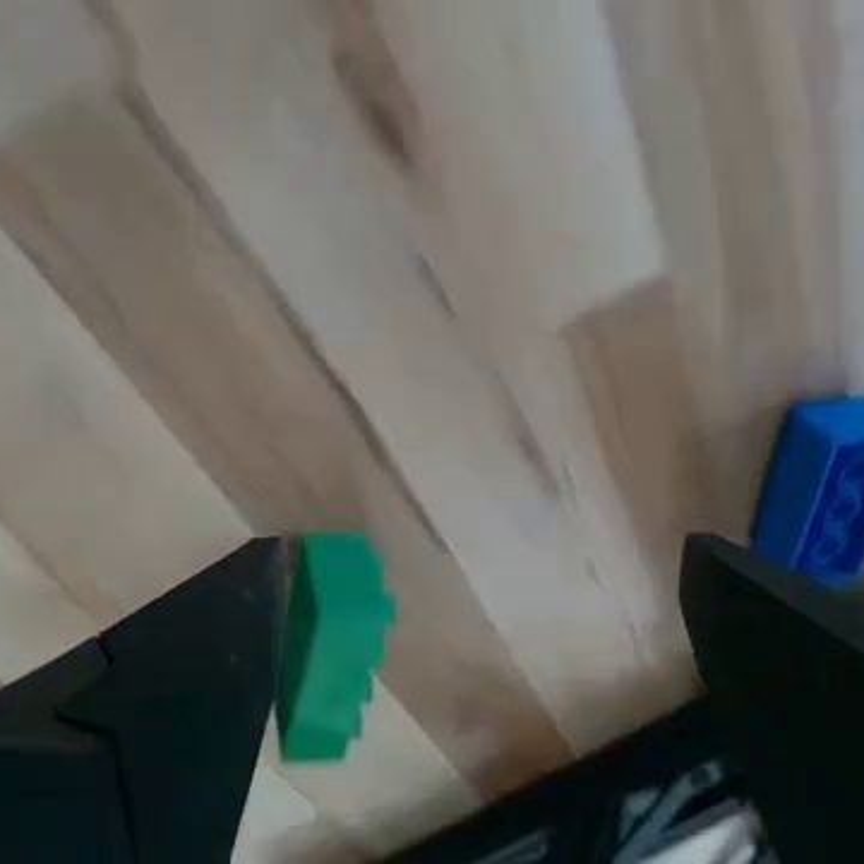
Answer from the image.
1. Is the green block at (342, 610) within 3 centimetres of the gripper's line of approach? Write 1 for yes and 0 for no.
0
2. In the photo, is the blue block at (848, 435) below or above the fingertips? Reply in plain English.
The blue block at (848, 435) appears above the fingertips in the photo.
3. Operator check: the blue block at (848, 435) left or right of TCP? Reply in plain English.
To line up with the blue block at (848, 435), the gripper must shift right.
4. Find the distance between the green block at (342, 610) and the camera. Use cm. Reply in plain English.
The camera is separated from the green block at (342, 610) by 20.6 centimetres.
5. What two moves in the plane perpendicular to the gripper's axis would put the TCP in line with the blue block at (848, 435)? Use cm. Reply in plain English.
To center the blue block at (848, 435) on the tool axis, the gripper moves 11.7 centimetres to the right and 2.6 centimetres down.
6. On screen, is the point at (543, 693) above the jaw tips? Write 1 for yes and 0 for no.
0.
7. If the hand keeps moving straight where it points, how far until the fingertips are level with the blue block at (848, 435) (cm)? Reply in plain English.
In the pointing direction, the distance still to close between the jaws and the blue block at (848, 435) is 11.9 centimetres.
